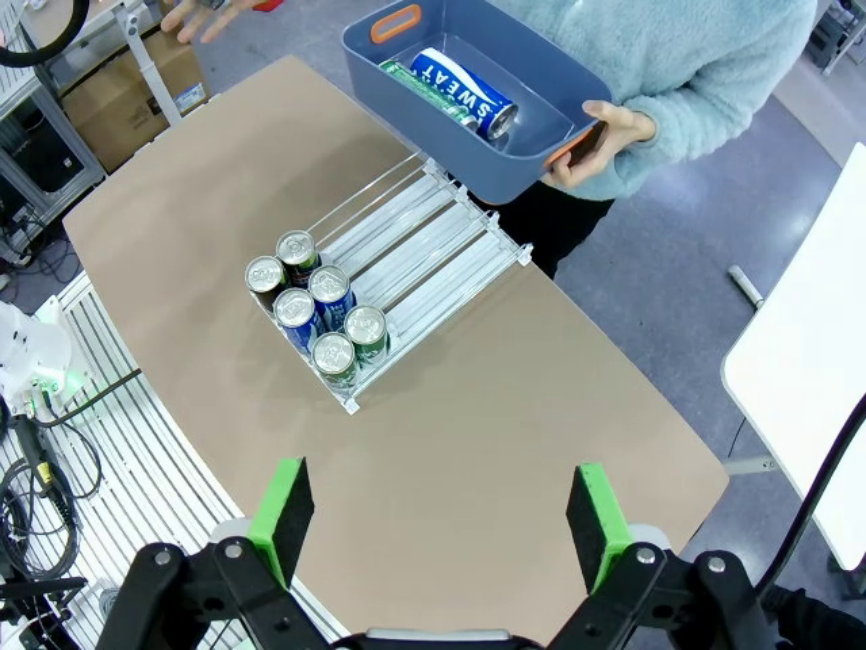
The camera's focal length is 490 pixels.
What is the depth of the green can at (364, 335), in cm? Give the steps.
True size: about 4.7 cm
Endpoints: (349, 339), (388, 331)
Apparent size = sqrt((388 - 349)^2 + (339 - 331)^2) = 40 px
Distance = focal length * true size / apparent size = 490 * 4.7 / 40 = 57.6 cm
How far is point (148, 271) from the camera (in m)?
0.74
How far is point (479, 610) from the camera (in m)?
0.62
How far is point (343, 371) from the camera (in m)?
0.57
